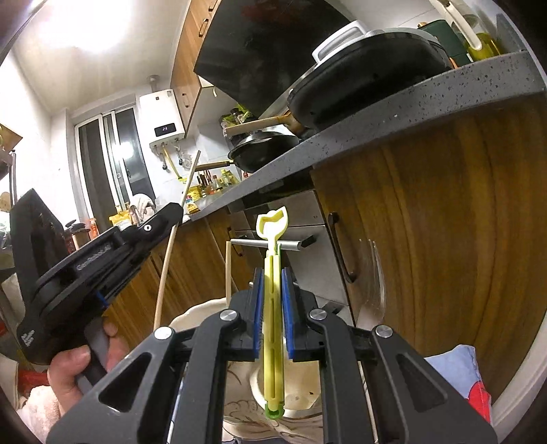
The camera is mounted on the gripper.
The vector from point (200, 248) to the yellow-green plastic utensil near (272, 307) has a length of 1.283 meters.
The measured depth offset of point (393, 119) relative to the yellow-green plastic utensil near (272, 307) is 0.090 meters.
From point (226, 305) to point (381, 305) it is 0.330 meters.
